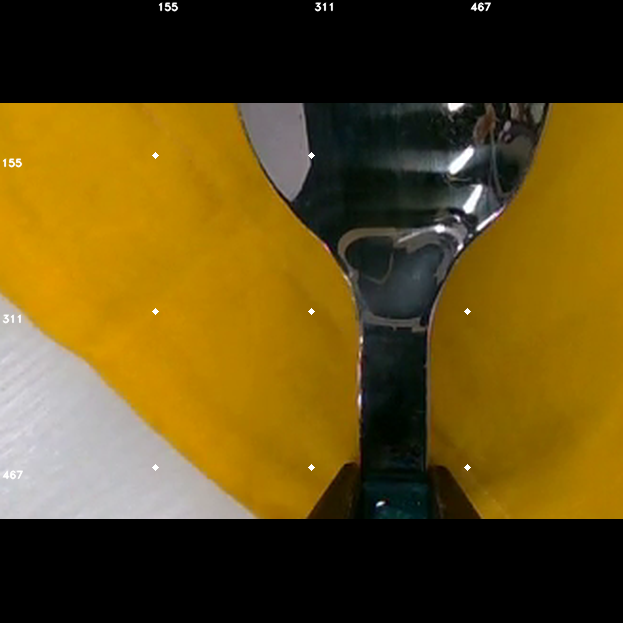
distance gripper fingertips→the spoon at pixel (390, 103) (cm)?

7.7

